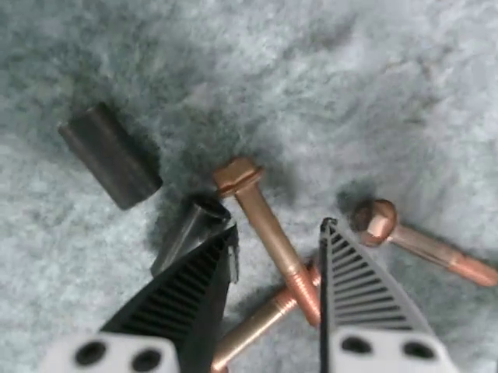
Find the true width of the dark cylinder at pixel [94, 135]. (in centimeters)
Roughly 1.7 centimeters.
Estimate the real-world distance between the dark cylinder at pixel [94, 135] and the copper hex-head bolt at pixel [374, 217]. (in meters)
~0.100 meters
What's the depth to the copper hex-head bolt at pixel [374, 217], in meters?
The depth is 0.129 meters.
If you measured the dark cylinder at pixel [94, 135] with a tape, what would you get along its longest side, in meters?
I'd guess 0.032 meters.
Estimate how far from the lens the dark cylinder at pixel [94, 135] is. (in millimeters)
I'd say 111 millimeters.
